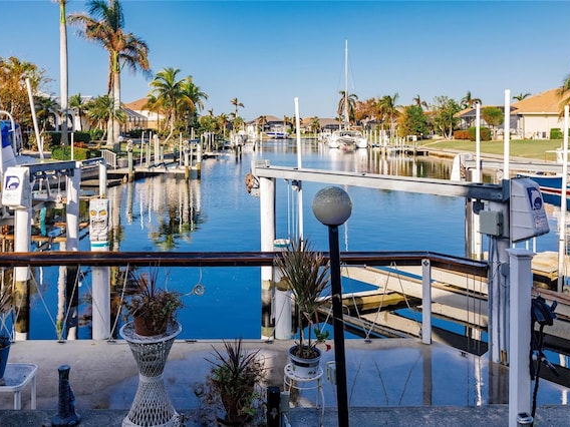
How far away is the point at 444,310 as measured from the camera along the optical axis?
11388 millimetres

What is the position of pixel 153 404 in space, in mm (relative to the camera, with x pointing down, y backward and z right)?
(1170, -3472, -808)

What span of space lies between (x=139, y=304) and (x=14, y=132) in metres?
13.3

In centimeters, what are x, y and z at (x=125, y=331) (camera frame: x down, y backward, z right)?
(75, -358, -101)

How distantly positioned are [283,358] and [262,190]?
4.41 metres

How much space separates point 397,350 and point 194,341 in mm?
1883

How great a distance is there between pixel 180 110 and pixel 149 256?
200 feet

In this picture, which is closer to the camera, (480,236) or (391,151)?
(480,236)

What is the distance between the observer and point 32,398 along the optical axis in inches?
157

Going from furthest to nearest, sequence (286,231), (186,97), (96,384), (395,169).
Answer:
(186,97)
(395,169)
(286,231)
(96,384)

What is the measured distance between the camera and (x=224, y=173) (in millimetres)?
49266

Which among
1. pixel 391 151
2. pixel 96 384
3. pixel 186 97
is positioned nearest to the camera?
pixel 96 384

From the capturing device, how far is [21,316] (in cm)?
883

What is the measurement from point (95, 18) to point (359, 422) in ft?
158

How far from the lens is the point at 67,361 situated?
16.0ft

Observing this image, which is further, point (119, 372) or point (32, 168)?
point (32, 168)

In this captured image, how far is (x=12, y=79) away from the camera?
117 ft

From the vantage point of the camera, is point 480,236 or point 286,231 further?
point 286,231

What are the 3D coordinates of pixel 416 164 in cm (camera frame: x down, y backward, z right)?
(-478, -5609, 1295)

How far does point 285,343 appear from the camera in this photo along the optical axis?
5.27 meters

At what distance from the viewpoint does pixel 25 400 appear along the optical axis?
13.8ft

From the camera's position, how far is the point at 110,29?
4581 centimetres

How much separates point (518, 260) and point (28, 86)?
13.5 metres
